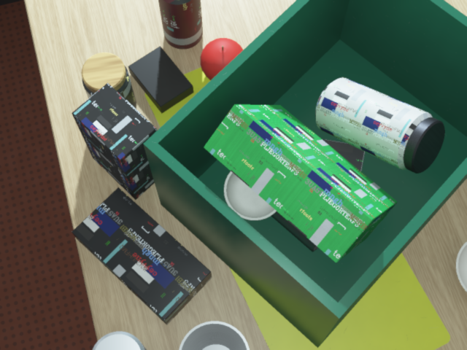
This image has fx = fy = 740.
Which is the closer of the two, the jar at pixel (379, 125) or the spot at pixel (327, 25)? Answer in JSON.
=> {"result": "jar at pixel (379, 125)"}
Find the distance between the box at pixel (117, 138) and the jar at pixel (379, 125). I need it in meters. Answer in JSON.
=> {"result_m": 0.330}
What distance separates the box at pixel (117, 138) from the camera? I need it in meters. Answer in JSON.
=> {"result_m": 0.941}
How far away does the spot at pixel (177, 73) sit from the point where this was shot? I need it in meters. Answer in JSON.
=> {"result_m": 1.121}
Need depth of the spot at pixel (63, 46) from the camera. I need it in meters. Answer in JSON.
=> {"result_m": 1.167}
